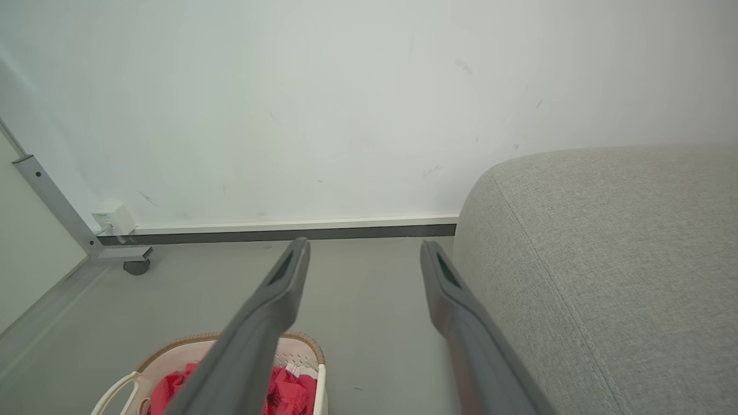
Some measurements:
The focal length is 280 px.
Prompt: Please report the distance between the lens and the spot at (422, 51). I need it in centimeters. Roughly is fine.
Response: Around 55cm.

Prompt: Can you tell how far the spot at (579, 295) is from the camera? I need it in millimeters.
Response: Around 224mm.

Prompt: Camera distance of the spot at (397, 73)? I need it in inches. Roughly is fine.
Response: Around 23in.

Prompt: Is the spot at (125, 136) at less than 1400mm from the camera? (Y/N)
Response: Y.

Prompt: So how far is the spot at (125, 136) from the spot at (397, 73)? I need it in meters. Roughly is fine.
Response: Around 0.72m.

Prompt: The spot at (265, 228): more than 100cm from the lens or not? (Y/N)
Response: N.

